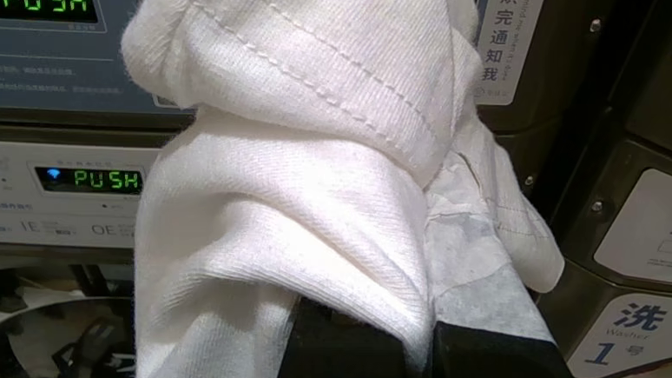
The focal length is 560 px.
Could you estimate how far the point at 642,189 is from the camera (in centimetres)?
38.3

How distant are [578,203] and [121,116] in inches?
12.96

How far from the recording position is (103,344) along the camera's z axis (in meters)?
0.589

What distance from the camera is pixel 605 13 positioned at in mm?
321

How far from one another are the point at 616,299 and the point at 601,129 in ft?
0.515

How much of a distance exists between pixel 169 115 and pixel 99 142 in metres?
0.054

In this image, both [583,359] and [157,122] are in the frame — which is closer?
[157,122]

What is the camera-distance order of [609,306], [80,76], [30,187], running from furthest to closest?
[609,306]
[30,187]
[80,76]

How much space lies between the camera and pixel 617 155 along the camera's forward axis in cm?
38.1

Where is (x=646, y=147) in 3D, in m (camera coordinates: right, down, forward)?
(0.203, -0.028, 0.365)

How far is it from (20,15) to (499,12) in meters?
0.249

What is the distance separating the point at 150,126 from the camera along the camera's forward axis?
0.341m

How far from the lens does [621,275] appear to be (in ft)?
1.456

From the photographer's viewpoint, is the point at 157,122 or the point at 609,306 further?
the point at 609,306

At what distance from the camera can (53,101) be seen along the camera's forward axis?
12.89 inches

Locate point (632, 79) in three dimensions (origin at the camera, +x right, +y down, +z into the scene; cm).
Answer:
(18.8, -7.0, 35.3)

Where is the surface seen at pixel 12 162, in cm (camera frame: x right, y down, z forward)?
(-21.0, -1.8, 36.7)

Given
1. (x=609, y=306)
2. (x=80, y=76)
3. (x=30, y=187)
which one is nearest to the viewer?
(x=80, y=76)

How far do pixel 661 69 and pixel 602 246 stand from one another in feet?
0.504

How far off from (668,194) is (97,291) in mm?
464

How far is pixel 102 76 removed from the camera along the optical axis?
31.4 centimetres

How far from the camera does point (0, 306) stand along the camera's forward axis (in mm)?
527
